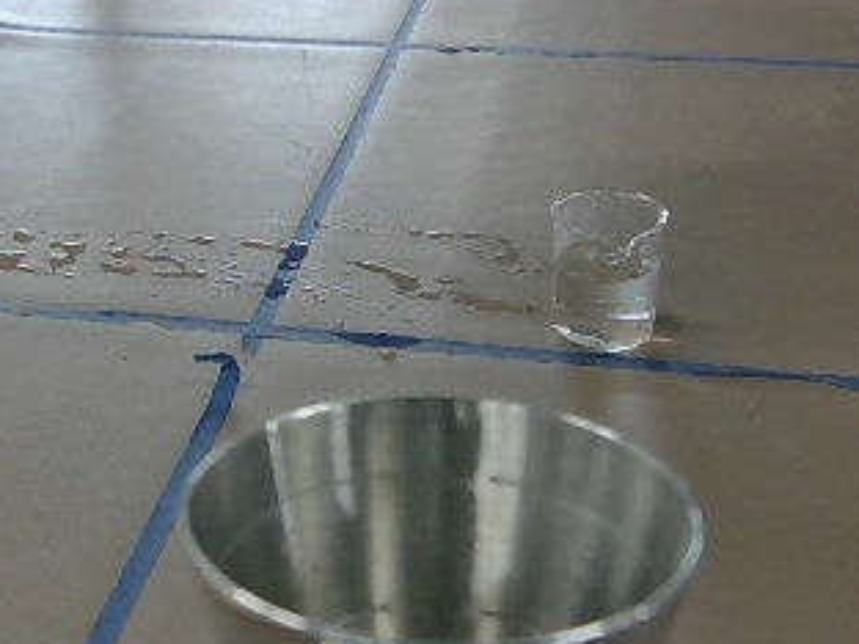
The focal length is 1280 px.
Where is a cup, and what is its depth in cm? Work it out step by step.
Location: (590, 306)
Edges: (554, 271), (659, 271)
Size in the image = 659 - 554 = 105 px
True size ≈ 4.5 cm
Distance from the camera = focal length * true size / size in the image = 1280 * 4.5 / 105 = 54.9 cm
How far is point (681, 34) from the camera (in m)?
0.940
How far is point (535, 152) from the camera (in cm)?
76.1
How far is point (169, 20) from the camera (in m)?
1.008
